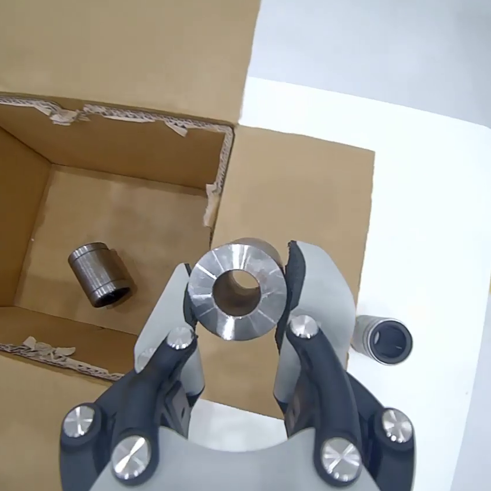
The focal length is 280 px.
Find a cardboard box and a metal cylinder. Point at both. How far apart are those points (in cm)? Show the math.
Cardboard box: at (91, 116), depth ≈ 25.9 cm
Metal cylinder: at (103, 281), depth ≈ 33.6 cm
Gap across the image ≈ 16.3 cm
Depth gap = 33.6 - 25.9 = 7.7 cm
Total distance = sqrt(gap across the image^2 + depth gap^2) = sqrt(16.3^2 + 7.7^2) = 18.0 cm
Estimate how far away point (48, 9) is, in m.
0.23
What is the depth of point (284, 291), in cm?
10.1
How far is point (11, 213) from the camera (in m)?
0.36
